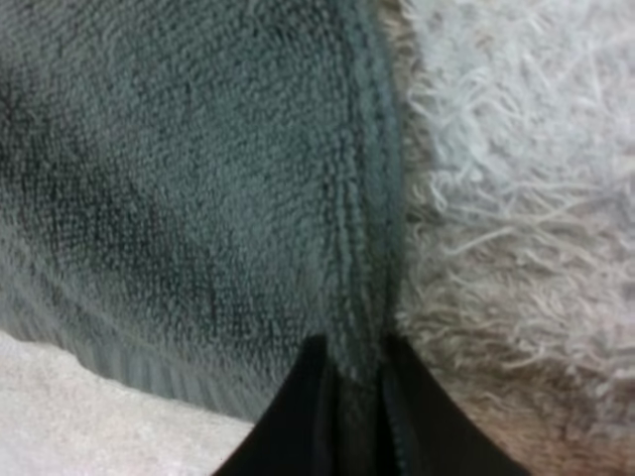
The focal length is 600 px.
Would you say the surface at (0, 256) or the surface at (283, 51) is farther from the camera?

surface at (0, 256)

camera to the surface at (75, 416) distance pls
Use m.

0.236

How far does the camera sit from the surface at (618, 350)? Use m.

0.098

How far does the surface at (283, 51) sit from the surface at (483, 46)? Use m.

0.035

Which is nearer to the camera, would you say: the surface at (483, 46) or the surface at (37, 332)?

surface at (483, 46)

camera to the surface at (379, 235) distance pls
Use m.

0.111

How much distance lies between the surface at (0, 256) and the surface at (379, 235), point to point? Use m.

0.135

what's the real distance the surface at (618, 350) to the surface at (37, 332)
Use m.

0.182

